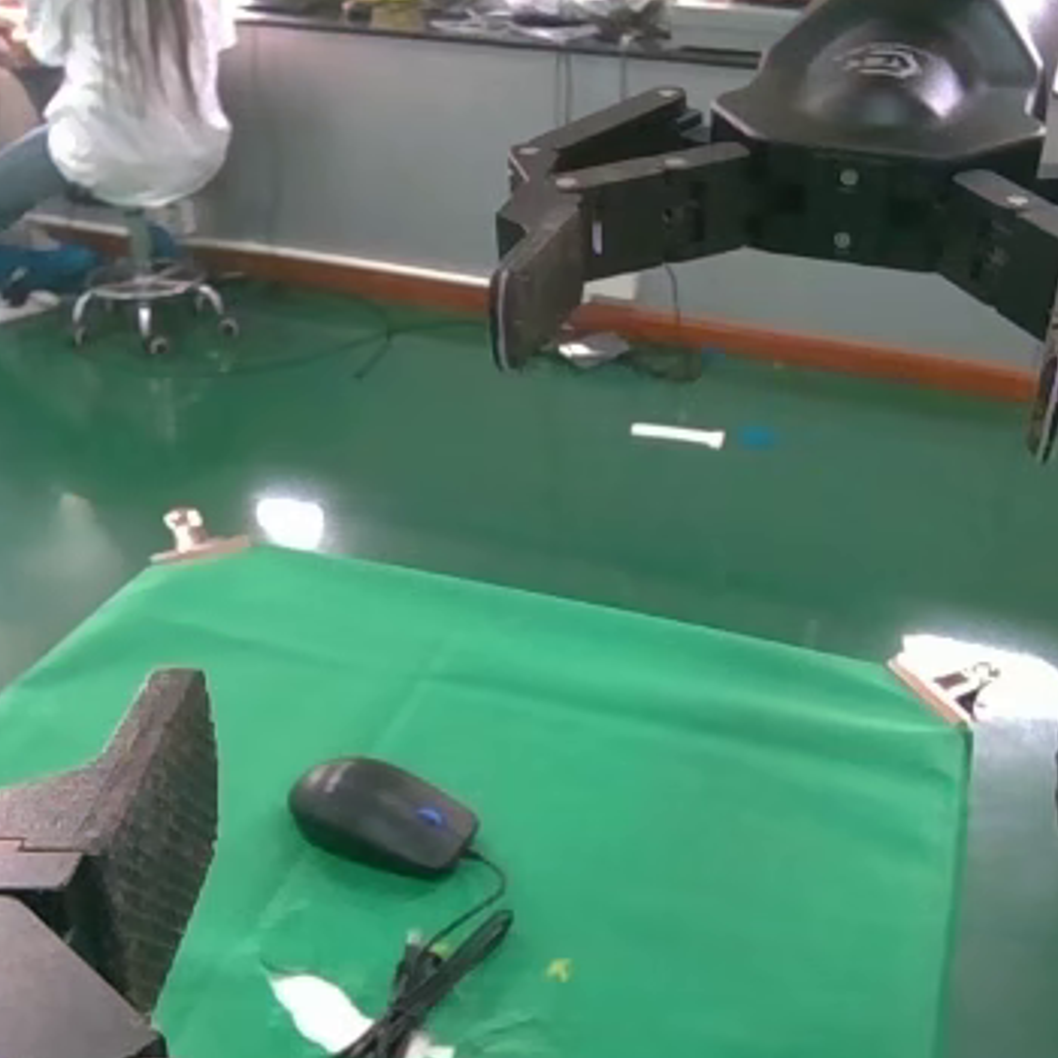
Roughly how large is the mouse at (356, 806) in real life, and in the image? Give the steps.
True size ≈ 9.6 cm
Opposite edges: (297, 783), (466, 850)
Size in pixels = √((466 - 297)² + (850 - 783)²) = 182 px
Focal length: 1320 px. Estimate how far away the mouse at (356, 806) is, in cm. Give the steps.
Depth = focal length × true size / size in pixels = 1320 × 9.6 / 182 = 69.6 cm
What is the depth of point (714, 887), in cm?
69.2
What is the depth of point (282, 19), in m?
3.032
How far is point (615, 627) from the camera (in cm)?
88.0
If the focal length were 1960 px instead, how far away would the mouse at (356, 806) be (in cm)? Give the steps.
Depth = focal length × true size / size in pixels = 1960 × 9.6 / 182 = 103.4 cm
